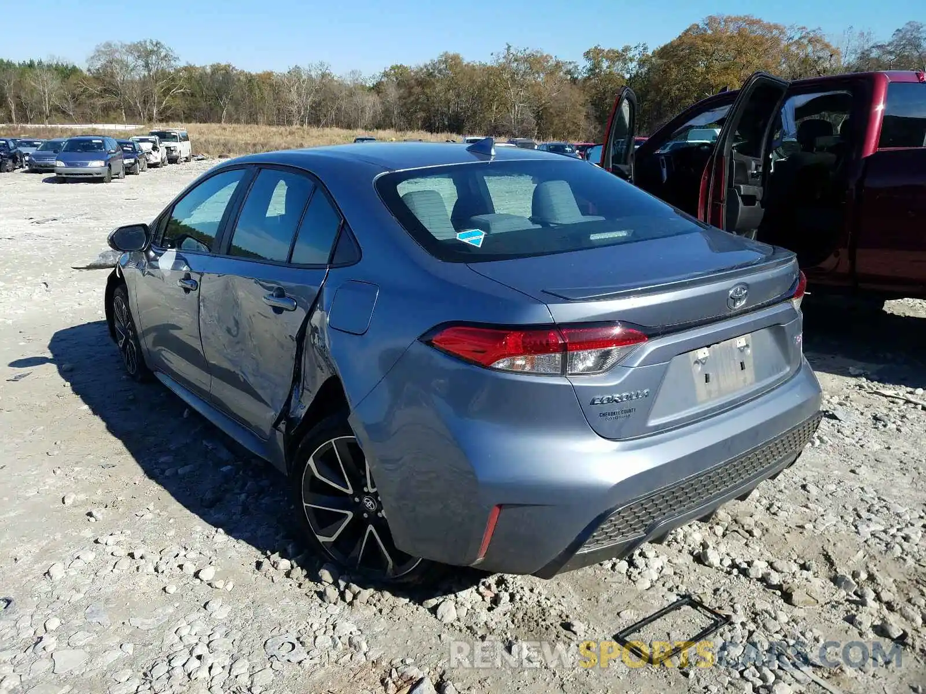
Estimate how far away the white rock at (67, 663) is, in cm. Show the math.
Edge pixels: (52, 657), (87, 657)
True size ≈ 11.8 cm
Size in pixels = 87 - 52 = 35 px
Focal length ≈ 760 px
Distance from the camera = focal length · true size / size in pixels = 760 · 11.8 / 35 = 256.2 cm
